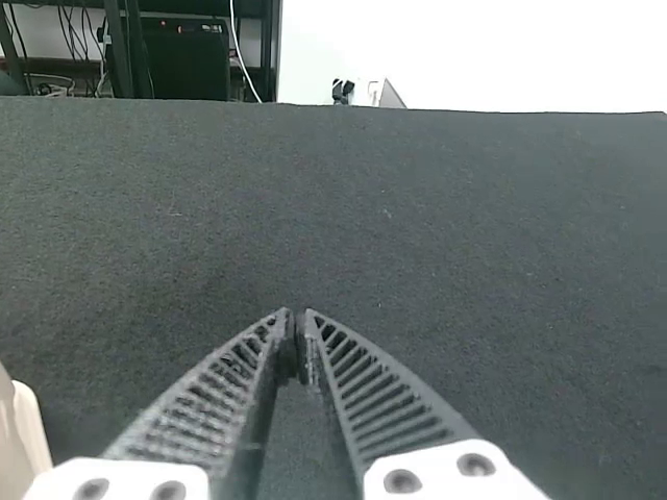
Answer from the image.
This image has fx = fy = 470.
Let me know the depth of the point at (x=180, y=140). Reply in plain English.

I'd say 0.387 meters.

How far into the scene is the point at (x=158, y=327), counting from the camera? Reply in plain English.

0.262 meters, roughly.

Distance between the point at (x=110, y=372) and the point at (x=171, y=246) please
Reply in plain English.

It's about 0.091 meters.

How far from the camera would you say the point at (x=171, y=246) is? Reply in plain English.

It's roughly 0.305 meters from the lens.

